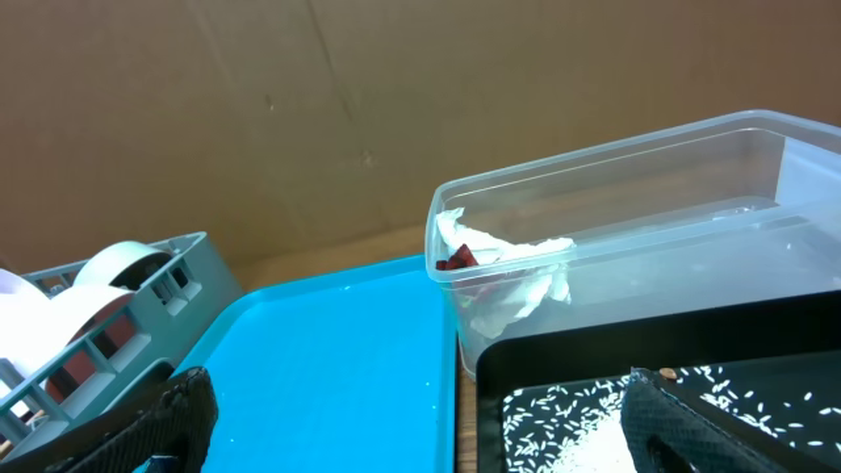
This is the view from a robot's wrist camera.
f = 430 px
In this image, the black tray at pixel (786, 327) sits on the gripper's right.
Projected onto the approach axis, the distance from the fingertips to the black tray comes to 15.1 cm.
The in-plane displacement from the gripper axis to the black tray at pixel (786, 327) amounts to 23.5 cm to the right and 9.5 cm down.
